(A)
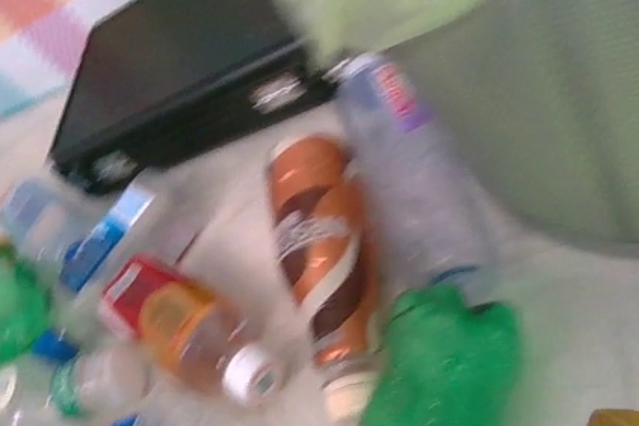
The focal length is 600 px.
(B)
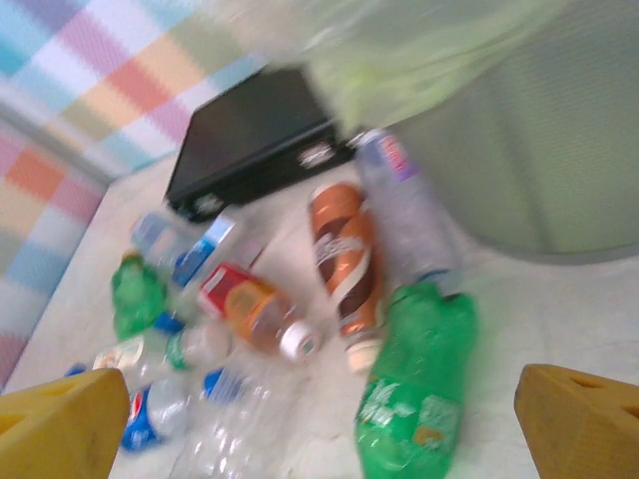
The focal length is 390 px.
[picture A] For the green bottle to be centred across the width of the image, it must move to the right.
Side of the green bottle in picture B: left.
